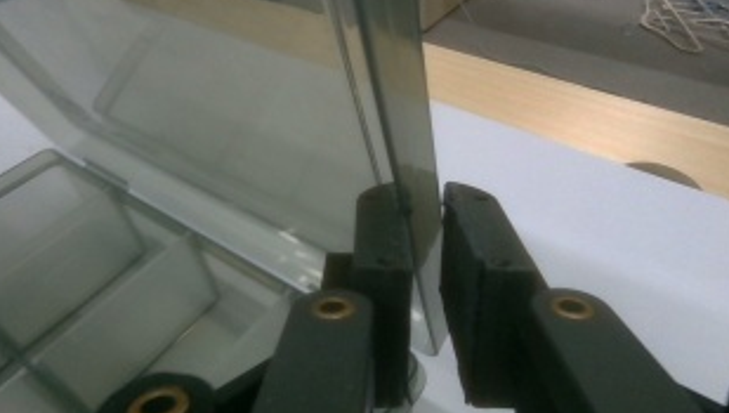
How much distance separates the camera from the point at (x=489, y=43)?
Around 1.714 meters

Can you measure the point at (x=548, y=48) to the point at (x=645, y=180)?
Around 1.570 meters

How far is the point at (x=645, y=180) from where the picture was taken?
Around 0.251 meters

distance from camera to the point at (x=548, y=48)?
Around 1.661 meters

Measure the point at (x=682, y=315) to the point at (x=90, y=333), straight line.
Around 0.215 meters

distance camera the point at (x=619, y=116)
Around 0.325 meters

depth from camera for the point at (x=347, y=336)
Around 0.064 meters

